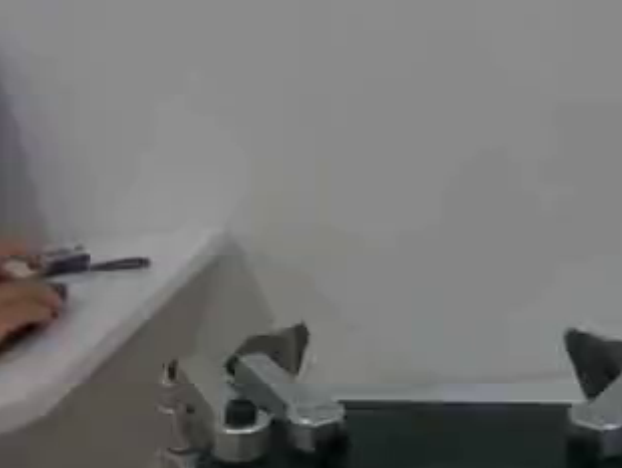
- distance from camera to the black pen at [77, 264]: 63.9 centimetres.
